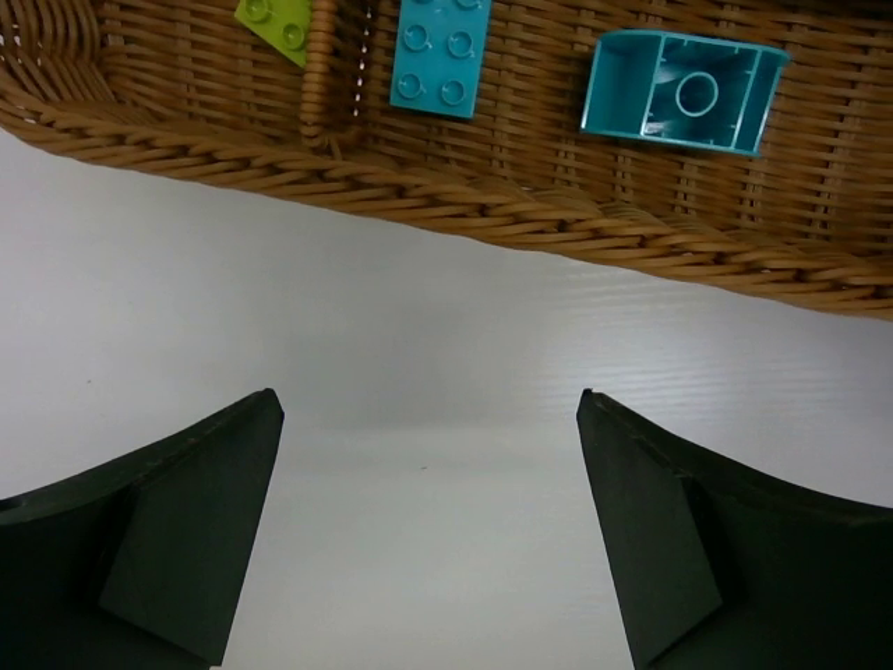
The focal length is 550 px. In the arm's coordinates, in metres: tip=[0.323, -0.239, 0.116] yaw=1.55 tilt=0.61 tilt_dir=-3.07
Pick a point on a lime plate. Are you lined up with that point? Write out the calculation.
Lime plate: pixel (275, 25)
Where the gripper would land if lowered straight down: (450, 315)
Offset right in the image ≈ -0.061 m
Offset up in the image ≈ 0.114 m
Image right, in the arm's axes = (cos(yaw), sin(yaw)) = (cos(1.55), sin(1.55)) = (0.021, 1.000)
Image up, in the arm's axes = (-sin(yaw), cos(yaw)) = (-1.000, 0.021)
Move = offset right × image right + offset up × image up = -0.061 × (0.021, 1.000) + 0.114 × (-1.000, 0.021) = (-0.115, -0.059) m
Goal = tip + move = (0.323, -0.239) + (-0.115, -0.059) = (0.208, -0.298) m
Length of the move = √((-0.115)² + (-0.059)²) = 0.129 m
Lined up (within 0.02 m)? 0.129 ≥ 0.02, so no
